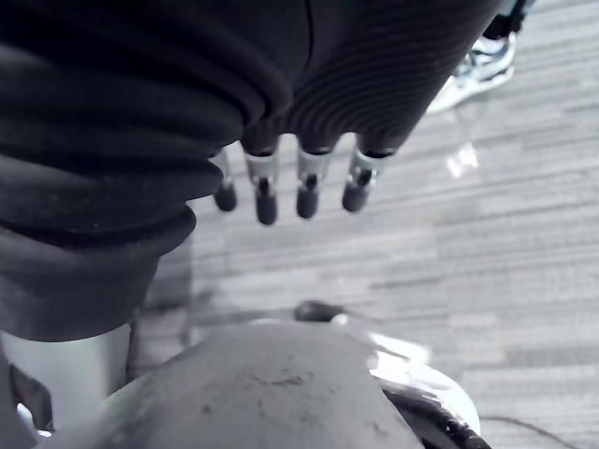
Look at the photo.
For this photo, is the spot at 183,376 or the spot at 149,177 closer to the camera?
the spot at 149,177
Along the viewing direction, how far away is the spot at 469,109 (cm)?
about 58.0cm
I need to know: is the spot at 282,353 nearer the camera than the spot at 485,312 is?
yes
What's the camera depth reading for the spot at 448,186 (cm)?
about 56.0cm
